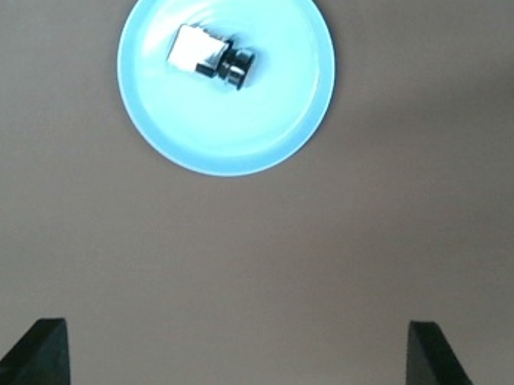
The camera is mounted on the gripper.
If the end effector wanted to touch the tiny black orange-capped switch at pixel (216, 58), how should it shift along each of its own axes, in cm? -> Go 3.9 centimetres left, 9.9 centimetres up and 33.6 centimetres forward.
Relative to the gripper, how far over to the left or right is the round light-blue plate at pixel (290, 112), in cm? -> Something like 2.5 centimetres right.
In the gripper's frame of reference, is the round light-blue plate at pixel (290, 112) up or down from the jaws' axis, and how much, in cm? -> The gripper's vertical error to the round light-blue plate at pixel (290, 112), expressed in its own frame, is 5.2 centimetres up.
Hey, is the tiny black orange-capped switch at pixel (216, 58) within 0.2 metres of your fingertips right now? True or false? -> False.
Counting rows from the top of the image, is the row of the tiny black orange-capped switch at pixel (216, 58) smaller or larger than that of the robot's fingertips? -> The row number is smaller for the tiny black orange-capped switch at pixel (216, 58).
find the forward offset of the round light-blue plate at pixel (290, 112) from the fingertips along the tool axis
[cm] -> Approx. 35.1 centimetres.
